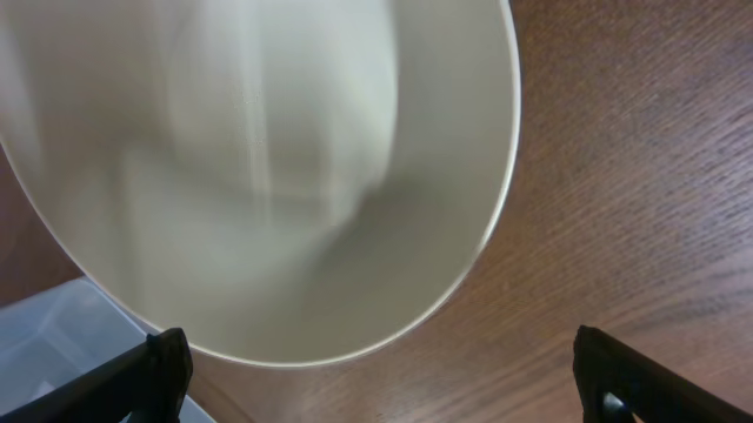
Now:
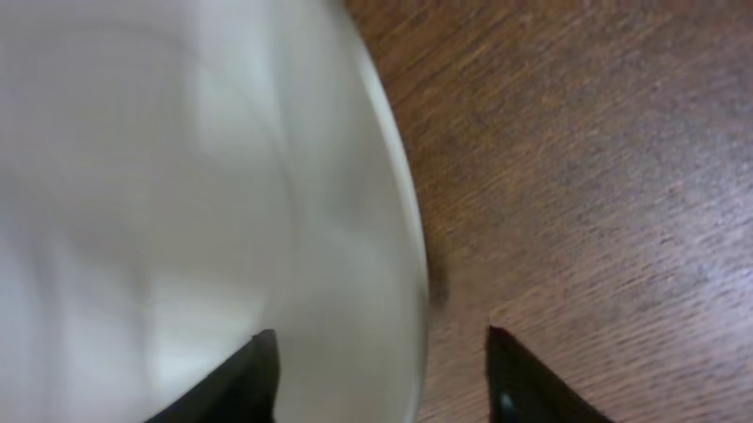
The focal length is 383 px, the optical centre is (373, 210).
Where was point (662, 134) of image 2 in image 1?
[567, 52]
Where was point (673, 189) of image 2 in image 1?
[580, 87]
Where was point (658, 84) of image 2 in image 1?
[558, 20]
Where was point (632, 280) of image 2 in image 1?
[566, 152]
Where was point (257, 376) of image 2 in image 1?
on the gripper
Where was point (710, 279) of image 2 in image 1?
[614, 143]
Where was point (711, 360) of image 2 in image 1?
[626, 200]
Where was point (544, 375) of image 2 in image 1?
on the gripper
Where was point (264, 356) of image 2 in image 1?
on the gripper
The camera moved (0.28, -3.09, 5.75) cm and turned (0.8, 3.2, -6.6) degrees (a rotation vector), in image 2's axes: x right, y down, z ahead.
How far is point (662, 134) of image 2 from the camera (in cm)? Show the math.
Match in image 1: (567, 52)
Lens distortion: small
Corrected for the turn = (567, 52) rotated by (-0.8, -3.2, 6.6) degrees = (556, 84)
Shift in x = 556 - 662 = -106 px
Pixels from centre = 556 - 373 = 183 px
Depth = (focal length * move right - pixels from centre * move ahead) / shift = (383 * 0.28 - 183 * 5.75) / (-106) = (107.24 - 1052.25) / (-106) = -945.01 / (-106) = 8.9 cm
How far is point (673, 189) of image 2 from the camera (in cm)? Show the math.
Match in image 1: (580, 87)
Lens distortion: small
Corrected for the turn = (580, 87) rotated by (-0.8, -3.2, 6.6) degrees = (564, 119)
Shift in x = 564 - 673 = -109 px
Pixels from centre = 564 - 373 = 191 px
Depth = (focal length * move right - pixels from centre * move ahead) / shift = (383 * 0.28 - 191 * 5.75) / (-109) = (107.24 - 1098.25) / (-109) = -991.01 / (-109) = 9.1 cm
